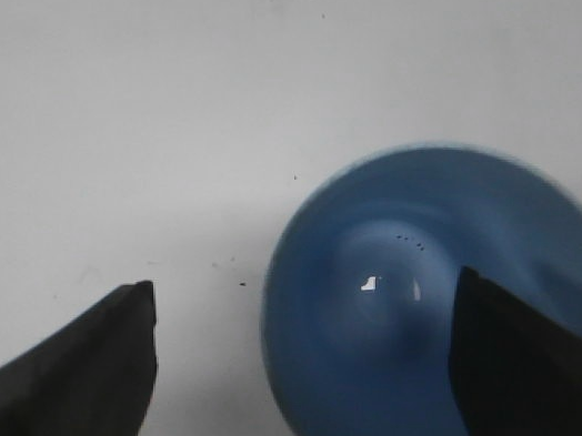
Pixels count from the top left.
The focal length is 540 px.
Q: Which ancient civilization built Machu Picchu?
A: The Inca
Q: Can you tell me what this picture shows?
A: A close-up view of a round blue object that looks like a cup or bowl on a pale, speckled surface, with two blurry dark gripper fingers at the bottom.
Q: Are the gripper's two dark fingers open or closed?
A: Open, spread apart
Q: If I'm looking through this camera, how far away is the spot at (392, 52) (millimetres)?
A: 202
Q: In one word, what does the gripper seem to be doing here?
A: Grasping
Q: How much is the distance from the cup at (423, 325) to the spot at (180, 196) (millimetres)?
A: 98
